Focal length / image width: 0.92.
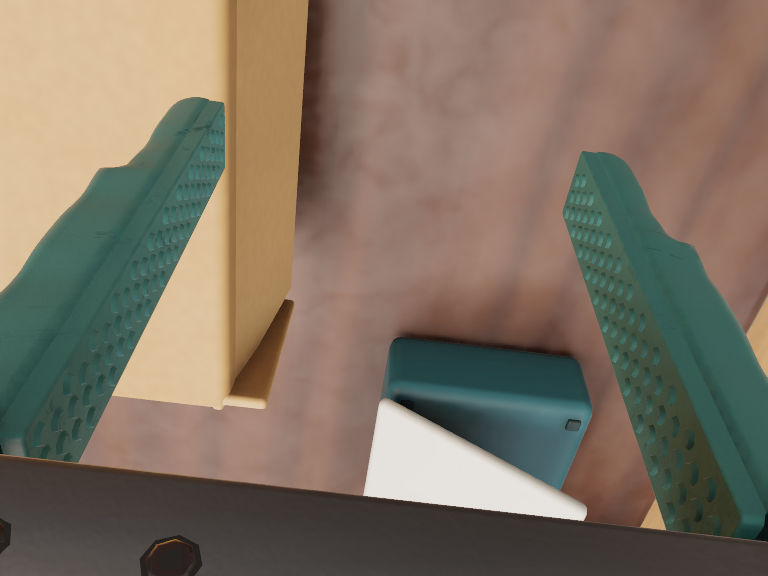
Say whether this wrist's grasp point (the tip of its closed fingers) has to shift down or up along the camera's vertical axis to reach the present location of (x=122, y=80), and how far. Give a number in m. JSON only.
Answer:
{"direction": "up", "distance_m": 0.030}

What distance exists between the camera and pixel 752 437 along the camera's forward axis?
91 millimetres

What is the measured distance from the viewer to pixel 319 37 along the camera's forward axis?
1.101 feet

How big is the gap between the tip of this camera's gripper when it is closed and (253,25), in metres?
0.09

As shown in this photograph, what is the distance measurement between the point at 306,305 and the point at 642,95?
0.717ft

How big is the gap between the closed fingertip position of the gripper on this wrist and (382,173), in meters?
0.21

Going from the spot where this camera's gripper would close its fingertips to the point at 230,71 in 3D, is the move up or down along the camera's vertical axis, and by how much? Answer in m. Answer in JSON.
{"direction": "up", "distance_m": 0.033}

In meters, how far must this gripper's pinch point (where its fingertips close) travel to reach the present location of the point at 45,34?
0.11

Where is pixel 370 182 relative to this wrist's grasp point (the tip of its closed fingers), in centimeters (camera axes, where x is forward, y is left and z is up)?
(21.4, 1.1, 2.6)

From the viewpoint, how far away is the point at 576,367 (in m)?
0.43

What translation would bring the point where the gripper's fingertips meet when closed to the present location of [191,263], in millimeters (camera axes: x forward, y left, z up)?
(76, 69, -22)

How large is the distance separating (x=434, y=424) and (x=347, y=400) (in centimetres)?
11.1

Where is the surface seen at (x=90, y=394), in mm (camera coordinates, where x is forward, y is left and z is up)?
(95, 39, -14)

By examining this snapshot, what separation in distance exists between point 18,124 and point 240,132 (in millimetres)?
66

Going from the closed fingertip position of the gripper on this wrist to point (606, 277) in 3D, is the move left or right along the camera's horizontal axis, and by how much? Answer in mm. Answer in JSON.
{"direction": "right", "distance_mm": 39}

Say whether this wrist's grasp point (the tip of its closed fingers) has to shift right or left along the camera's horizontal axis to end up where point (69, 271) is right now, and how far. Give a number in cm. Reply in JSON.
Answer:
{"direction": "left", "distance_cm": 4.9}

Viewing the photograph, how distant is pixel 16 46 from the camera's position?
20.0 cm

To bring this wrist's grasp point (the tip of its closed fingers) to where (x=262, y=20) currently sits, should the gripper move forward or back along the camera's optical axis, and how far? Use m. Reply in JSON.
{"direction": "forward", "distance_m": 0.063}

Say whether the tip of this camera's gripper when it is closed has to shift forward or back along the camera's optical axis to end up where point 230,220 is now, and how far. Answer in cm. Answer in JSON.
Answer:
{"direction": "forward", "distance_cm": 7.2}

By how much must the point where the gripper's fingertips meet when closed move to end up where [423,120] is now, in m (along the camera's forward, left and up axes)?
(0.192, -0.016, 0.054)
